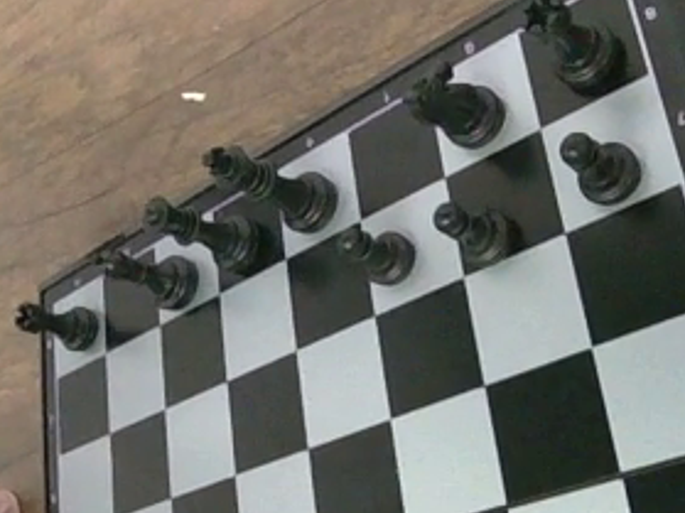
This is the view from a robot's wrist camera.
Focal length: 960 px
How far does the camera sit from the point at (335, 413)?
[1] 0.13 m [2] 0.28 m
2
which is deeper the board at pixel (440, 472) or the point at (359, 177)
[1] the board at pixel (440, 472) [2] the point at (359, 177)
2
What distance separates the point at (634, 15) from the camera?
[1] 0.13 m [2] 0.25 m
2
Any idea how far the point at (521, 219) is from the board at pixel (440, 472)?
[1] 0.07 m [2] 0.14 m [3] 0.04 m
1
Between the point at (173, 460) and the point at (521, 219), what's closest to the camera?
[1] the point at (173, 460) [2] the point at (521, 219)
2
